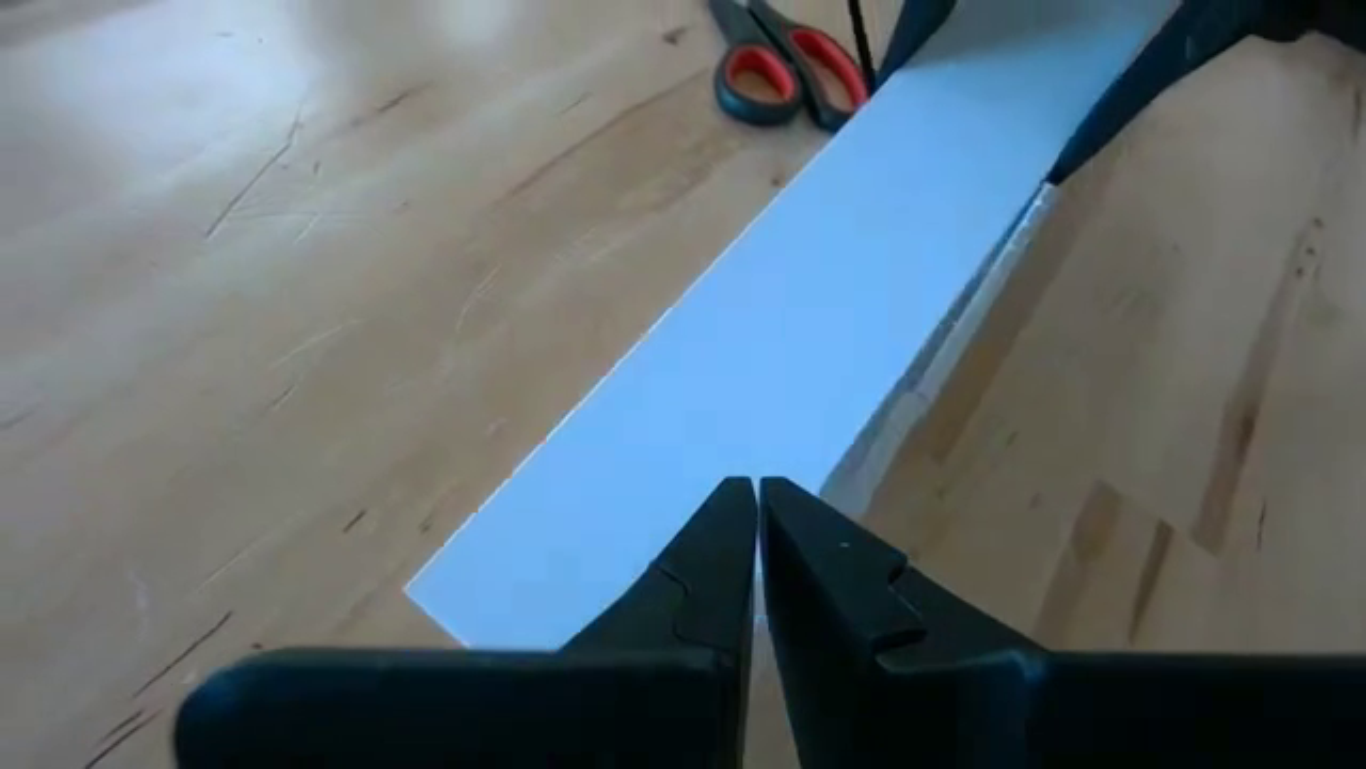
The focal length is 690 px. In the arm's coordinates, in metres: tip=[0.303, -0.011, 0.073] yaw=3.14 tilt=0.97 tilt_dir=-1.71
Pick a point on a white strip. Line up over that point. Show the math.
White strip: pixel (752, 385)
Where the gripper would land: (665, 651)
Error right in the image ≈ 0.005 m
Error up in the image ≈ 0.032 m
Image right, in the arm's axes = (cos(yaw), sin(yaw)) = (cos(3.14), sin(3.14)) = (-1.000, 0.002)
Image up, in the arm's axes = (-sin(yaw), cos(yaw)) = (-0.002, -1.000)
Move = error right * image right + error up * image up = 0.005 * (-1.000, 0.002) + 0.032 * (-0.002, -1.000) = (-0.005, -0.032) m
Target = tip + move = (0.303, -0.011) + (-0.005, -0.032) = (0.298, -0.043) m
Distance to move = sqrt((-0.005)^2 + (-0.032)^2) = 0.032 m
Lined up before the move (within 0.02 m)? 0.032 >= 0.02, so no
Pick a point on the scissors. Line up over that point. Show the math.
Scissors: pixel (775, 50)
Where the gripper would land: (665, 651)
Error right in the image ≈ 0.044 m
Error up in the image ≈ 0.264 m
Image right, in the arm's axes = (cos(yaw), sin(yaw)) = (cos(3.14), sin(3.14)) = (-1.000, 0.002)
Image up, in the arm's axes = (-sin(yaw), cos(yaw)) = (-0.002, -1.000)
Move = error right * image right + error up * image up = 0.044 * (-1.000, 0.002) + 0.264 * (-0.002, -1.000) = (-0.045, -0.264) m
Target = tip + move = (0.303, -0.011) + (-0.045, -0.264) = (0.258, -0.275) m
Distance to move = sqrt((-0.045)^2 + (-0.264)^2) = 0.268 m
Lined up before the move (within 0.02 m)? 0.268 >= 0.02, so no
